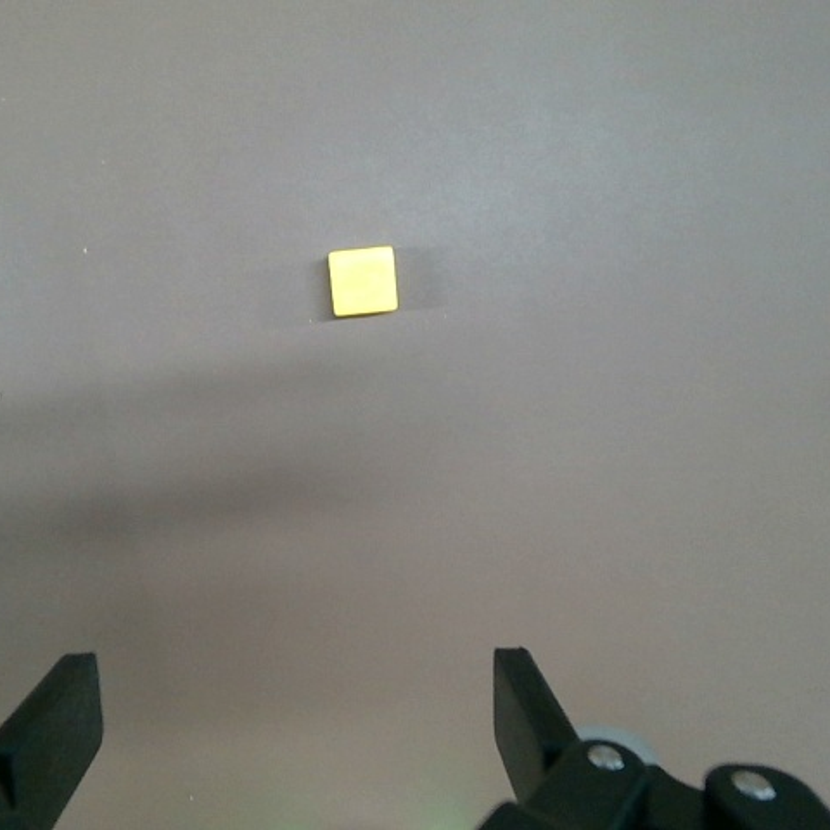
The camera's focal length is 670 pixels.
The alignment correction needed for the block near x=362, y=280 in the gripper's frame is 3.1 cm right and 12.4 cm up.
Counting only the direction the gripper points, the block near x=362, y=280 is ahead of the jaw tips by 38.0 cm.
